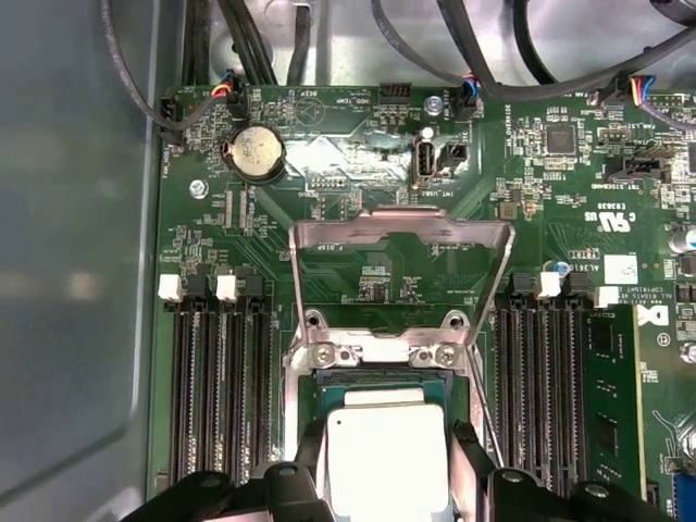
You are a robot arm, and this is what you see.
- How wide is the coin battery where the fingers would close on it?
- 0.025 meters.
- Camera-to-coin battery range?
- 0.169 meters.
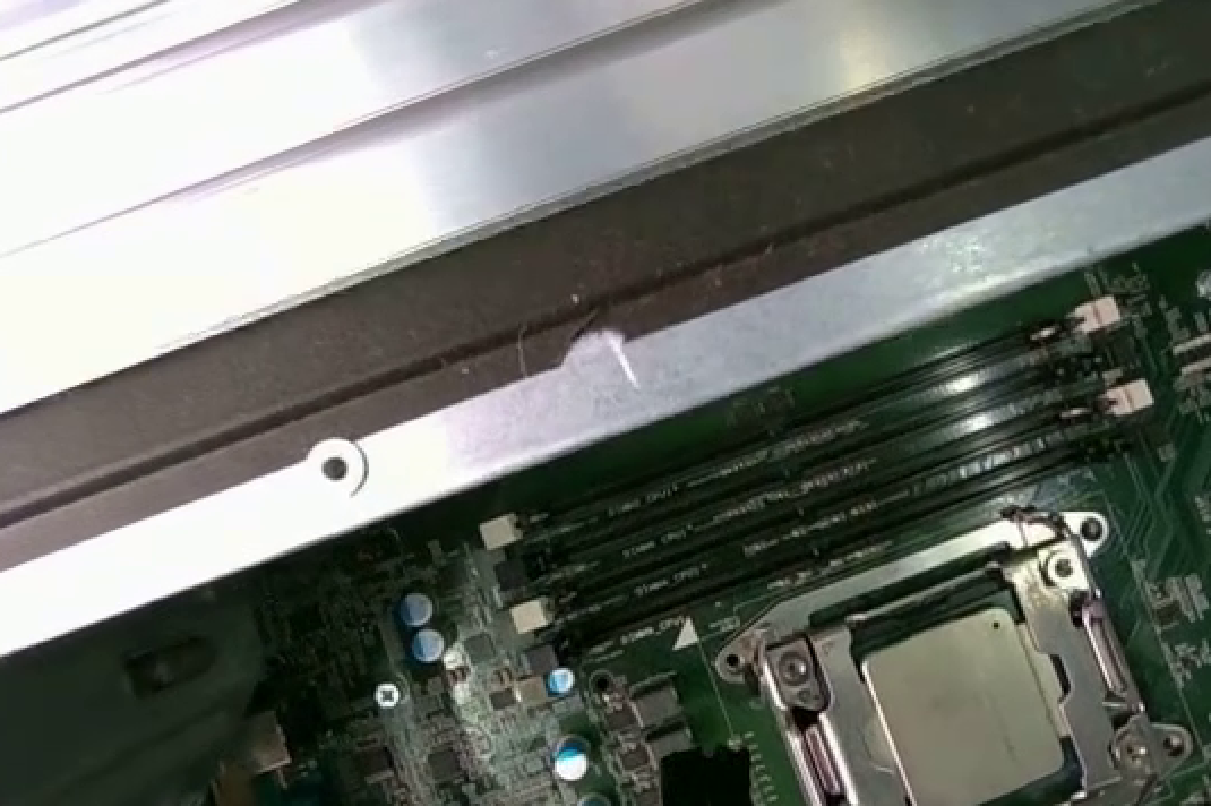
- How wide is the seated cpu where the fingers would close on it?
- 0.037 meters.
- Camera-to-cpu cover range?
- 0.214 meters.
